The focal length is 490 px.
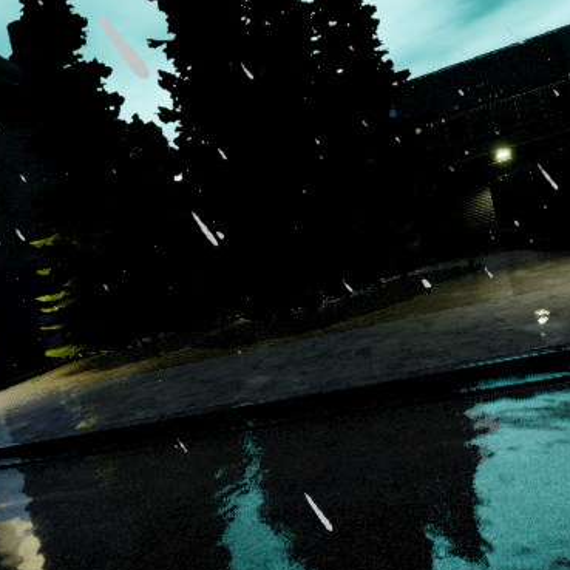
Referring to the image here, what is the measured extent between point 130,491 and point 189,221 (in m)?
11.6

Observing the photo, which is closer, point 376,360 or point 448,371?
point 448,371

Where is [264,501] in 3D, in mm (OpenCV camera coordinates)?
(-233, 2241, 5040)

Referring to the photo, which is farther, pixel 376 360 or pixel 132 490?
pixel 376 360

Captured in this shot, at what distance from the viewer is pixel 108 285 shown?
1807 centimetres

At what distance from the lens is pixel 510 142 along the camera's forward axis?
1144 inches

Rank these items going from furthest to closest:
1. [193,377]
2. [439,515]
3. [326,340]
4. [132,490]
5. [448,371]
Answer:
[326,340] → [193,377] → [448,371] → [132,490] → [439,515]

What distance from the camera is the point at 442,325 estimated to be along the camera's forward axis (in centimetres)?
1083

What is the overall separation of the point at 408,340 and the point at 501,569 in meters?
6.67

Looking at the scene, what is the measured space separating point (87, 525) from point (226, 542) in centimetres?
193

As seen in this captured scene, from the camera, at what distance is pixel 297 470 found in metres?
5.65

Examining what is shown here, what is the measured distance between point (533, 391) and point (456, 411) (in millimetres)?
993

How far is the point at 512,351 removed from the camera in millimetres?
7740

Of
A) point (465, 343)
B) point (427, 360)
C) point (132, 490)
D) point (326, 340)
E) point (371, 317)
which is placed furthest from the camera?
point (371, 317)

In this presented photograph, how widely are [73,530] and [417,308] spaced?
11681 mm

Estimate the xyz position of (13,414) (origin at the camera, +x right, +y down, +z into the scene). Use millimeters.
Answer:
(-7090, 3388, 11756)

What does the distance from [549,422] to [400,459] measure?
1601 millimetres

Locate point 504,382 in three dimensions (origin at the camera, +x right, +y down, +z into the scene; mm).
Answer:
(2814, 1309, 7054)

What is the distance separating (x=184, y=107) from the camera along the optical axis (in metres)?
20.1

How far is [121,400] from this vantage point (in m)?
10.4

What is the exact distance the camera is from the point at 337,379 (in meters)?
8.28

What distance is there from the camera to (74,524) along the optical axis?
17.4 ft

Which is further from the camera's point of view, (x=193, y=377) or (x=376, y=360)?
(x=193, y=377)
